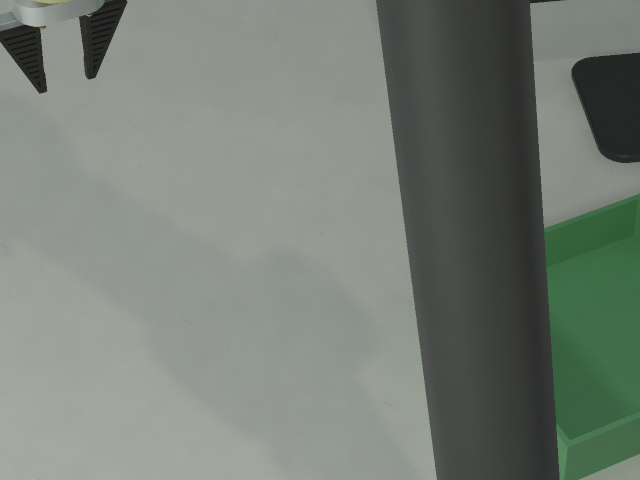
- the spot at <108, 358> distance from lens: 4.6 feet
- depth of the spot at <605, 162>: 5.2 feet
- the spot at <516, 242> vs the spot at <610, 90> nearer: The spot at <516, 242>
